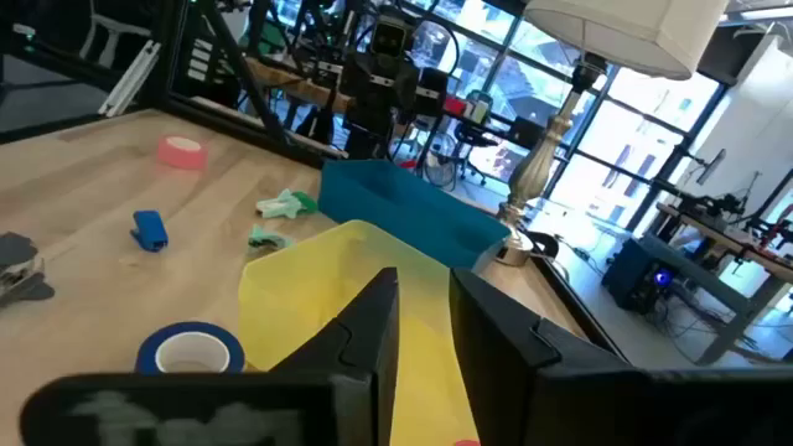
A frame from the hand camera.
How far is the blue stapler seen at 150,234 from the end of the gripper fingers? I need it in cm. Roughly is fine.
33 cm.
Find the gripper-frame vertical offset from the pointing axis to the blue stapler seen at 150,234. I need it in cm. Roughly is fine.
8 cm down.
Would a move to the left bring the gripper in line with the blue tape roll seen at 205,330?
Yes.
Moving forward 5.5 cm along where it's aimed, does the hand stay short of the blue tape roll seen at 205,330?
Yes.
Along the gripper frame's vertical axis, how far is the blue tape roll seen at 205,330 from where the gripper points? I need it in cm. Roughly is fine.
11 cm down.
